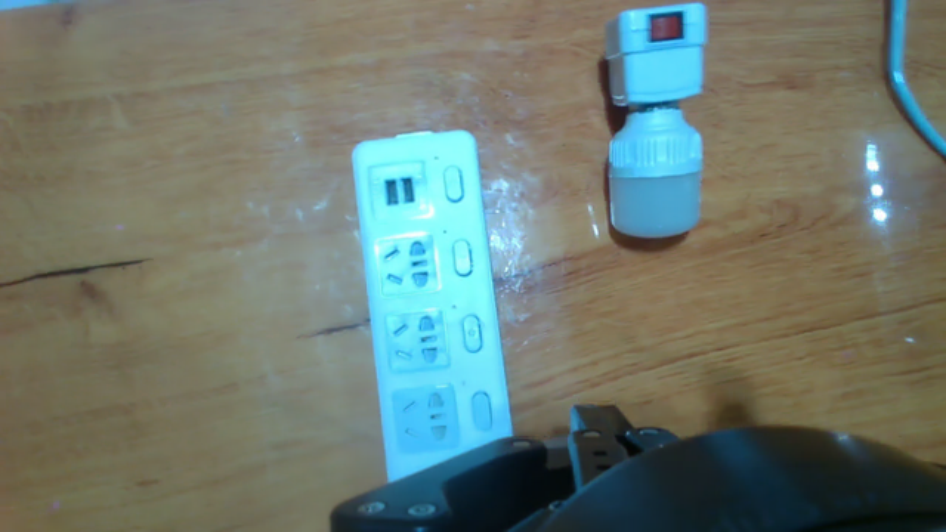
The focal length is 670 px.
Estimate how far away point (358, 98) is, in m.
0.409
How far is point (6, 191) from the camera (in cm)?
40.0
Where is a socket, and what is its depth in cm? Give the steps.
Location: (416, 330)
Edges: (413, 313), (420, 370)
Size in pixels = sqrt((420 - 413)**2 + (370 - 313)**2) = 57 px
Actual size ~ 3.1 cm
Depth = focal length * actual size / size in pixels = 670 * 3.1 / 57 = 36.4 cm
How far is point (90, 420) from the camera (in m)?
0.388
